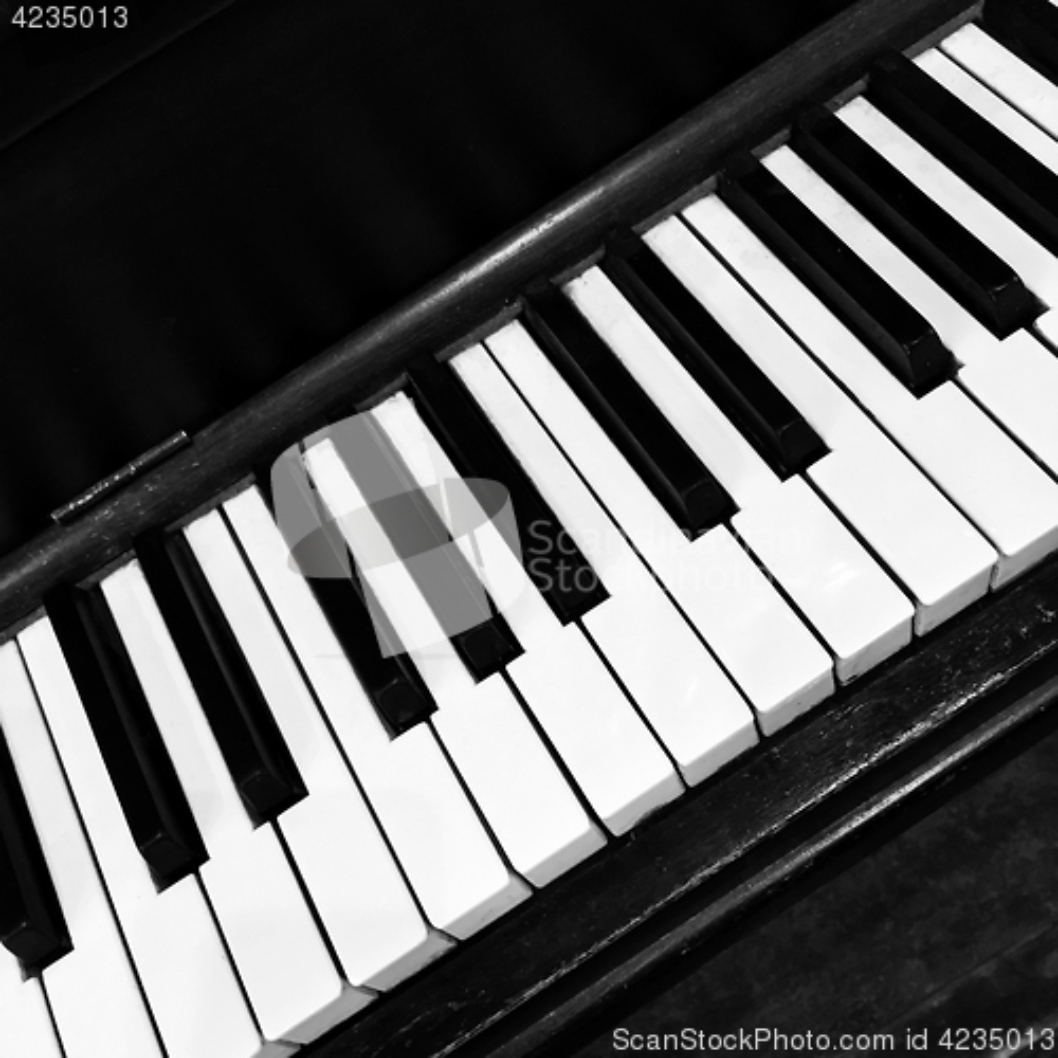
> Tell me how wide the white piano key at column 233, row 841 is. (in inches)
approx. 1.0 inches
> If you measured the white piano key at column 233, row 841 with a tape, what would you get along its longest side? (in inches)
approx. 5.7 inches
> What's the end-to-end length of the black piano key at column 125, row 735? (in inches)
approx. 3.7 inches
